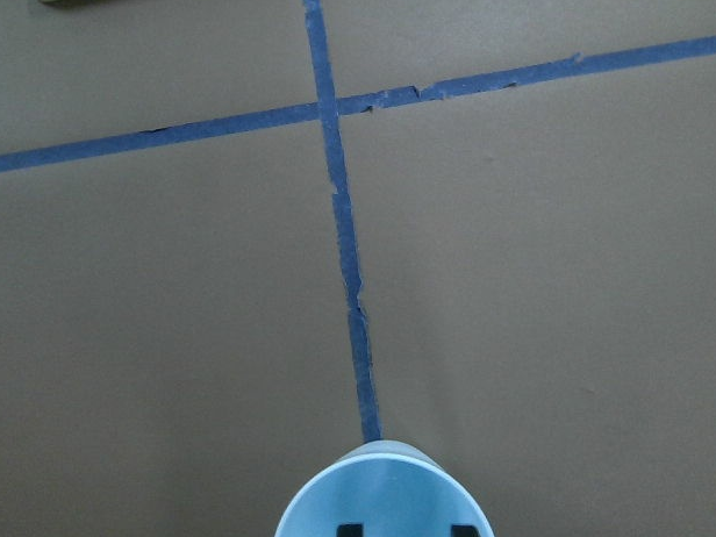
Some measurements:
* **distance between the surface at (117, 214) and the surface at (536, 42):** 24 cm.
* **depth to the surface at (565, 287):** 27 cm.
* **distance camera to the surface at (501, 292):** 27 cm.
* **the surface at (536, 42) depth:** 28 cm.
